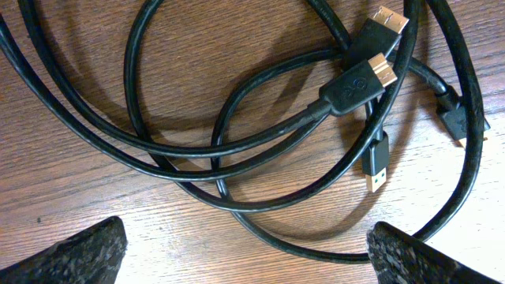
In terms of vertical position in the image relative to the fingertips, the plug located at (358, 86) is further up.
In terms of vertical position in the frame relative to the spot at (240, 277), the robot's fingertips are further up.
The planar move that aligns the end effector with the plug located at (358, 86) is 1.7 inches to the right and 1.9 inches up.
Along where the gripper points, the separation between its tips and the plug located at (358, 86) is 1.1 inches.
